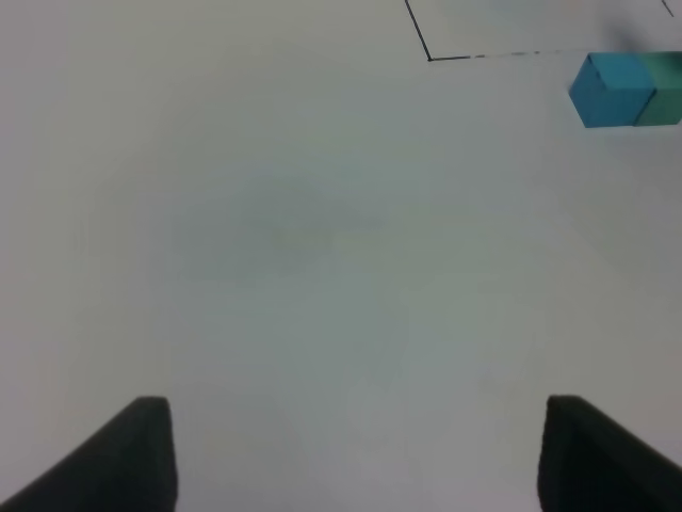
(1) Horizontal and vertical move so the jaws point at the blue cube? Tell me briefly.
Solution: The move is 17.7 centimetres to the right and 0.8 centimetres up.
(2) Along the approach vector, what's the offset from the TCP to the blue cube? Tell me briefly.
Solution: Something like 34.6 centimetres.
